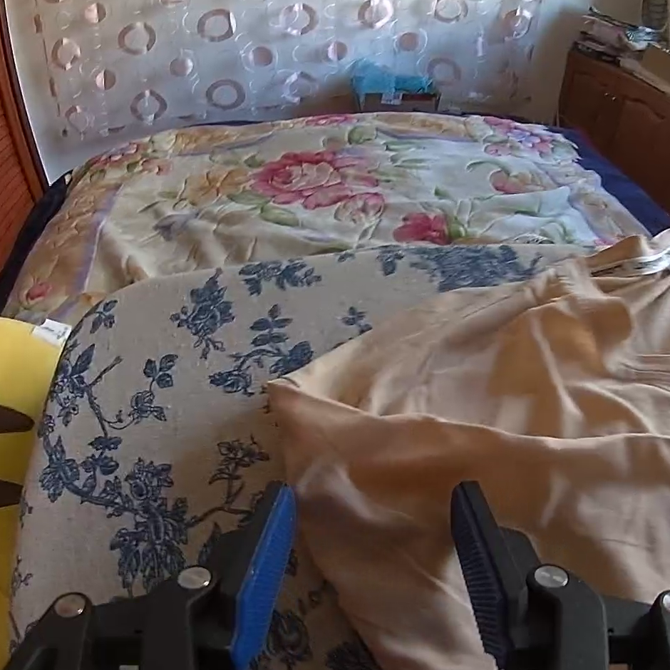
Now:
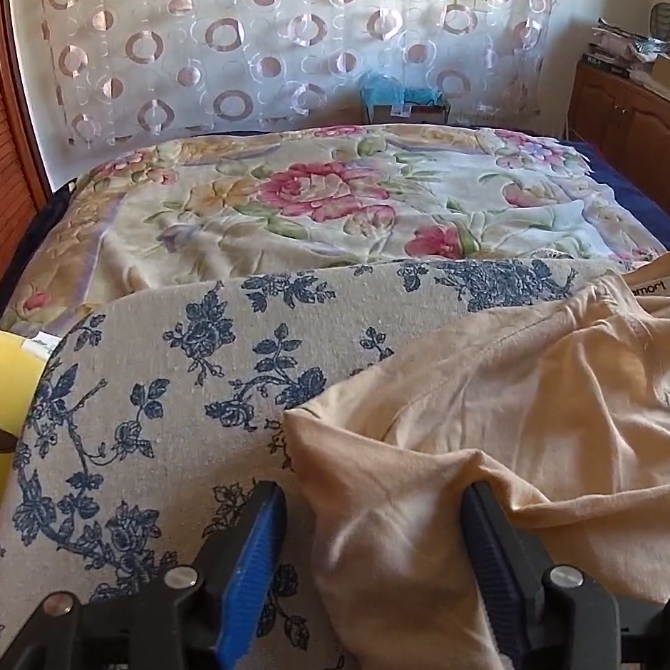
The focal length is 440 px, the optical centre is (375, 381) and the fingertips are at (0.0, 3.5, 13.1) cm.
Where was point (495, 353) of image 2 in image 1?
[458, 328]
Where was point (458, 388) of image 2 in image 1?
[426, 358]
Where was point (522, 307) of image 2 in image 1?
[486, 288]
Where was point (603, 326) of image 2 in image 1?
[556, 304]
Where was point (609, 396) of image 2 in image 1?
[562, 365]
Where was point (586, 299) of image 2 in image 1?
[545, 280]
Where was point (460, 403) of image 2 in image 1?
[427, 371]
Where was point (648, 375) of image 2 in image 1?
[598, 347]
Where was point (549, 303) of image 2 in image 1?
[511, 284]
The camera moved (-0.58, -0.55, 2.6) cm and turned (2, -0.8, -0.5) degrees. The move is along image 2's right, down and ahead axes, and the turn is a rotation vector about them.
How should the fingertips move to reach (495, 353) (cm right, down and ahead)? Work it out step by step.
Same point in image 1: (458, 328)
Lens distortion: small
With the camera's turn undone = (458, 328) rotated by (-2, 0.8, 0.5) degrees = (464, 344)
Shift in x = 464 − 495 = -31 px
Pixels from centre = 464 − 375 = 89 px
Depth = (focal length × move right − pixels from centre × move ahead) ÷ shift = (440 × (-0.58) − 89 × 2.6) ÷ (-31) = (-255.2 − 231.4) ÷ (-31) = -486.6 ÷ (-31) = 15.7 cm
Right of the camera = (x − centre x) × depth ÷ focal length = (495 − 375) × 15.7 ÷ 440 = 4.3 cm
Down from the camera = (y − centre y) × depth ÷ focal length = (353 − 381) × 15.7 ÷ 440 = -1.0 cm
Offset = (right, down, depth) − fingertips = (4.3, -1.0, 15.7) − (0.0, 3.5, 13.1) = (4.3, -4.5, 2.6) cm
Would the fingertips close on that exact spot? no
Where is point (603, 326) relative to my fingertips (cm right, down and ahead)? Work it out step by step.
Same point in image 1: (556, 304)
Lens distortion: too large to triangulate
Depth ≈ 15.0 cm
Right of the camera ≈ 8.6 cm
Down from the camera ≈ -2.1 cm
Offset = (right, down, depth) − fingertips = (8.6, -2.1, 15.0) − (0.0, 3.5, 13.1) = (8.6, -5.6, 1.9) cm
Would the fingertips close on that exact spot? no
